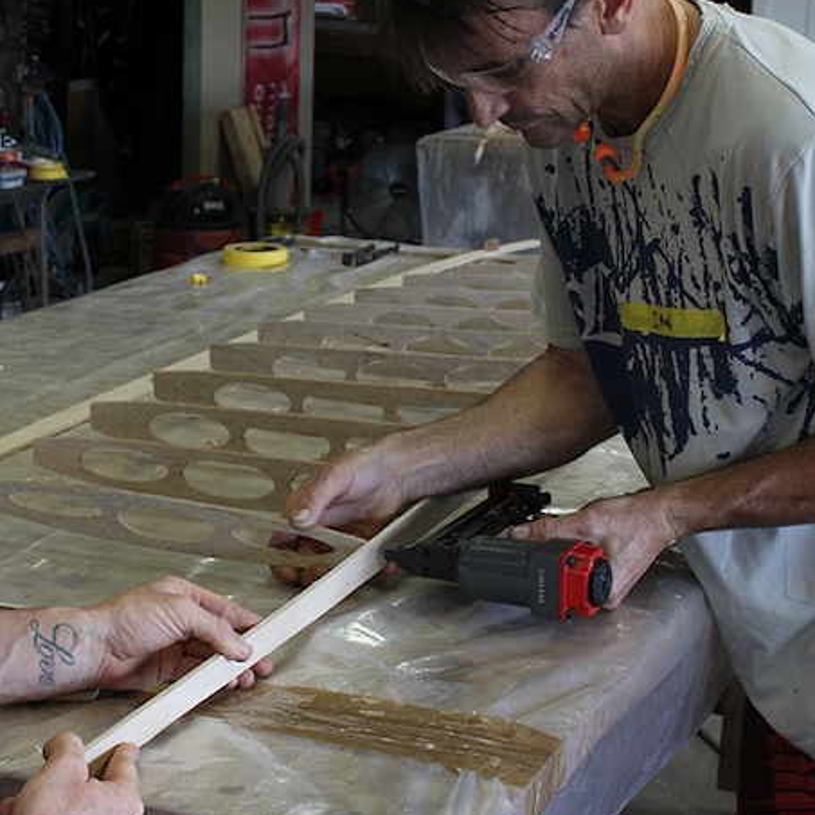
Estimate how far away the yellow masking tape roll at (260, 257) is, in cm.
477.7
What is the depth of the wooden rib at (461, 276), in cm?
427.3
